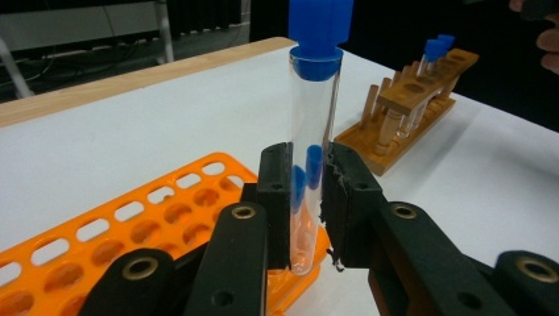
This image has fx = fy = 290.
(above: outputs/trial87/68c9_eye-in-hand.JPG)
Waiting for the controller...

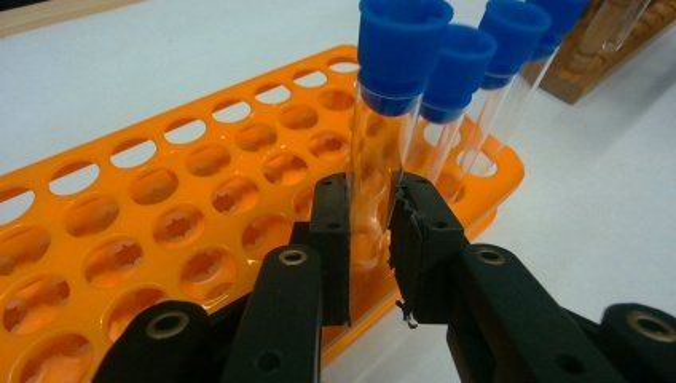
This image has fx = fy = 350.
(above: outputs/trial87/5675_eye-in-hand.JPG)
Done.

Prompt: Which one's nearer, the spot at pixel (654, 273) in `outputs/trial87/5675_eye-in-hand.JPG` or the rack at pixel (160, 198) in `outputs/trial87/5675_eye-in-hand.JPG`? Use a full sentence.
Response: Comparing how far the spot at pixel (654, 273) in `outputs/trial87/5675_eye-in-hand.JPG` and the rack at pixel (160, 198) in `outputs/trial87/5675_eye-in-hand.JPG` are from the camera, the nearer is the rack at pixel (160, 198) in `outputs/trial87/5675_eye-in-hand.JPG`.

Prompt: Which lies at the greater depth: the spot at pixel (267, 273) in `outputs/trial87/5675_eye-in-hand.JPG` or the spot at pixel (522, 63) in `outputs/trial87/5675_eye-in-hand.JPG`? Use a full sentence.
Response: Of the spot at pixel (267, 273) in `outputs/trial87/5675_eye-in-hand.JPG` and the spot at pixel (522, 63) in `outputs/trial87/5675_eye-in-hand.JPG`, the more remote from the camera is the spot at pixel (522, 63) in `outputs/trial87/5675_eye-in-hand.JPG`.

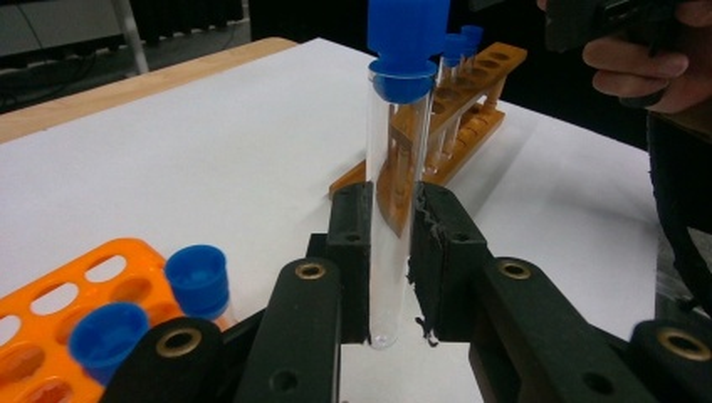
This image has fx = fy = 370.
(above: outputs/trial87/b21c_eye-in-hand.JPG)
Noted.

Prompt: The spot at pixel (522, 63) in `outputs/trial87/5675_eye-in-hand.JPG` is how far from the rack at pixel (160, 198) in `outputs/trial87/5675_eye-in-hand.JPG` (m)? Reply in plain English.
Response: Straight-line distance, the rack at pixel (160, 198) in `outputs/trial87/5675_eye-in-hand.JPG` to the spot at pixel (522, 63) in `outputs/trial87/5675_eye-in-hand.JPG`: 0.135 meters.

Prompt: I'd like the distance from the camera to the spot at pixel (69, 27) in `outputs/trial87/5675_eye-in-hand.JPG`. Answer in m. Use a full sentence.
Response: In camera coordinates, the spot at pixel (69, 27) in `outputs/trial87/5675_eye-in-hand.JPG` has a depth of 0.285 meters.

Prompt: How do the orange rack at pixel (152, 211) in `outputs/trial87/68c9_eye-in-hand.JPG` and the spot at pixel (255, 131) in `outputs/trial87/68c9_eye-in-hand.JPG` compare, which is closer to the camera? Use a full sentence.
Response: In the comparison between the orange rack at pixel (152, 211) in `outputs/trial87/68c9_eye-in-hand.JPG` and the spot at pixel (255, 131) in `outputs/trial87/68c9_eye-in-hand.JPG`, the closer to the camera is the orange rack at pixel (152, 211) in `outputs/trial87/68c9_eye-in-hand.JPG`.

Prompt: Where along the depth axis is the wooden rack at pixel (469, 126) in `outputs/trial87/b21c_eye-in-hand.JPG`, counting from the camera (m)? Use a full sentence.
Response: From the look of it, the wooden rack at pixel (469, 126) in `outputs/trial87/b21c_eye-in-hand.JPG` is 0.391 meters from the camera.

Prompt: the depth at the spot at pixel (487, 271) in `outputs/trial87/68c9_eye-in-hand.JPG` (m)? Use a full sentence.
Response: The spot at pixel (487, 271) in `outputs/trial87/68c9_eye-in-hand.JPG` appears at a camera distance of 0.063 meters.

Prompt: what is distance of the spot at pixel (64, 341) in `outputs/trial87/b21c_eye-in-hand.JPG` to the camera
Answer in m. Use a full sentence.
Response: The range from the camera to the spot at pixel (64, 341) in `outputs/trial87/b21c_eye-in-hand.JPG` is 0.153 meters.

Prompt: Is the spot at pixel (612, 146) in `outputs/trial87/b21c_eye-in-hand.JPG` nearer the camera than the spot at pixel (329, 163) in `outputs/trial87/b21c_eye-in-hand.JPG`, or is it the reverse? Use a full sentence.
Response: Comparing how far the spot at pixel (612, 146) in `outputs/trial87/b21c_eye-in-hand.JPG` and the spot at pixel (329, 163) in `outputs/trial87/b21c_eye-in-hand.JPG` are from the camera, the nearer is the spot at pixel (329, 163) in `outputs/trial87/b21c_eye-in-hand.JPG`.

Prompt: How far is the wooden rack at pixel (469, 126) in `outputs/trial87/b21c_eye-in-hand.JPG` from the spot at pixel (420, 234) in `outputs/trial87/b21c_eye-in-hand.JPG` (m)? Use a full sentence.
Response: A straight line from the wooden rack at pixel (469, 126) in `outputs/trial87/b21c_eye-in-hand.JPG` to the spot at pixel (420, 234) in `outputs/trial87/b21c_eye-in-hand.JPG` would be 0.331 meters long.

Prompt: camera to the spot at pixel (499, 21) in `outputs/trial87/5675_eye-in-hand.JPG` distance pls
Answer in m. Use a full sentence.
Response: The spot at pixel (499, 21) in `outputs/trial87/5675_eye-in-hand.JPG` lies at roughly 0.085 meters from the camera.

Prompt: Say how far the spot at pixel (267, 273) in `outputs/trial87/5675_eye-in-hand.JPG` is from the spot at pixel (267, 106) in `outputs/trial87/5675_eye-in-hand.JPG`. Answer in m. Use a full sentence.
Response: In the real scene, the spot at pixel (267, 273) in `outputs/trial87/5675_eye-in-hand.JPG` and the spot at pixel (267, 106) in `outputs/trial87/5675_eye-in-hand.JPG` are separated by 0.115 meters, point to point.

